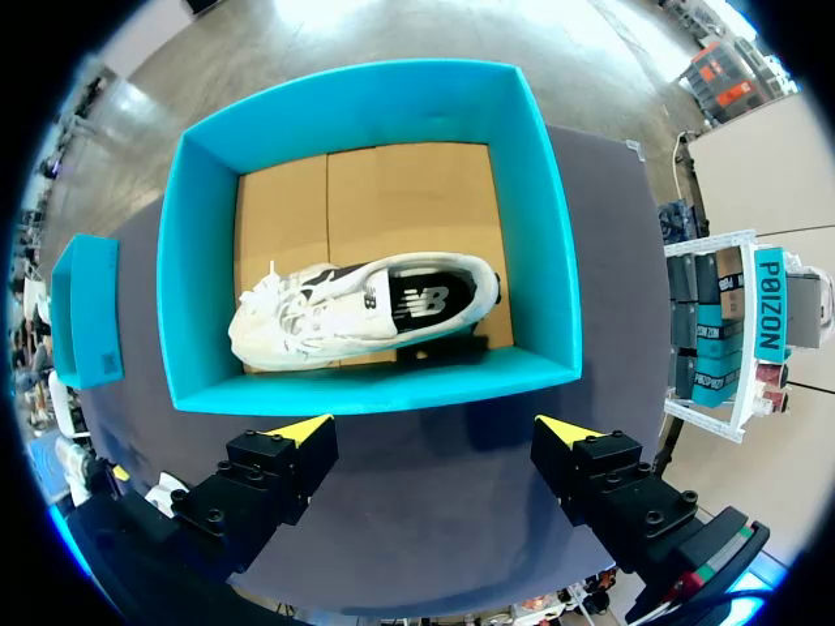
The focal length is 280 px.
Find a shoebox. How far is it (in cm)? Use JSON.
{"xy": [329, 116], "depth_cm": 22.3}
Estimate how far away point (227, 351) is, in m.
0.270
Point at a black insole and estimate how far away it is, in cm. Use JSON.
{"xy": [427, 299], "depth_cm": 26.7}
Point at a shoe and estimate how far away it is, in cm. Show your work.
Pixel: (311, 318)
Endpoints: (360, 265), (367, 352)
Size in pixels = √((367 - 360)² + (352 - 265)²) = 87 px
True size ≈ 7.0 cm
Depth = focal length × true size / size in pixels = 280 × 7.0 / 87 = 22.5 cm
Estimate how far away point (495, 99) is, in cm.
22.1
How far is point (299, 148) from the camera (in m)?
0.265
